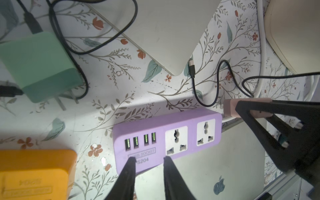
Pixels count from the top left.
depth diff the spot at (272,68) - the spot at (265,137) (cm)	9.7
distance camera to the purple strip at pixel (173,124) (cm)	13.8
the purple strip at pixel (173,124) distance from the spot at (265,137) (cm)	10.7
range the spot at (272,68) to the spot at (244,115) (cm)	16.3
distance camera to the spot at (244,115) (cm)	15.2
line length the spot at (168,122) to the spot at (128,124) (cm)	4.9
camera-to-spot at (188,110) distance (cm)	17.4
